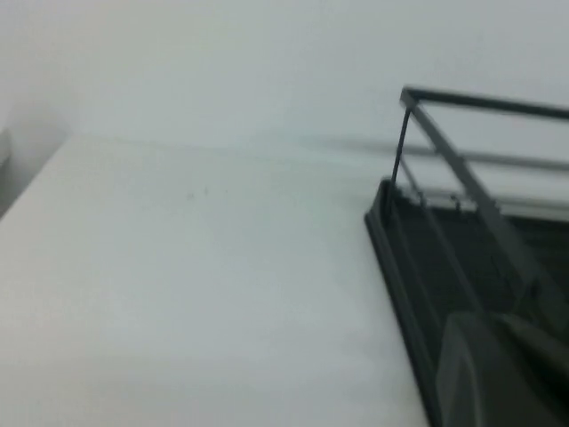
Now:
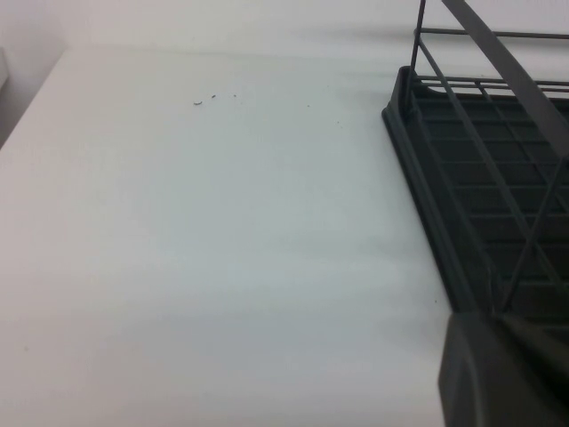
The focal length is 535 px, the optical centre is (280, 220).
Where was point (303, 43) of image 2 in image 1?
[295, 148]
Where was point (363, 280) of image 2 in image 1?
[341, 378]
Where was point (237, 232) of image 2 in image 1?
[223, 322]
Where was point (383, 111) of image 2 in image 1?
[366, 216]
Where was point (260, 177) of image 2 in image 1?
[247, 269]
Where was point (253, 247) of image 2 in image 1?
[237, 338]
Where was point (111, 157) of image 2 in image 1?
[107, 240]
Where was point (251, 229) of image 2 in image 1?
[236, 320]
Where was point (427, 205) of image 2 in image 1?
[404, 308]
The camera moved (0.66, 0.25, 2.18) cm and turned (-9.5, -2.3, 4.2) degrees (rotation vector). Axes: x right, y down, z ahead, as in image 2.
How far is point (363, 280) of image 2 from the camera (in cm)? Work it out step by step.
In image 1: (341, 378)
Lens distortion: small
Without the rotation = (341, 378) rotated by (9.5, 2.3, -4.2) degrees = (368, 280)
Parallax in x = 368 - 363 = 5 px, too small to triangulate
Depth: about 32.4 cm
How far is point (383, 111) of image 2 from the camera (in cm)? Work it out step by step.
In image 1: (366, 216)
Lens distortion: small
Without the rotation = (366, 216) rotated by (9.5, 2.3, -4.2) degrees = (386, 119)
Parallax in y = 119 - 111 = 8 px, too small to triangulate
Depth: about 48.3 cm
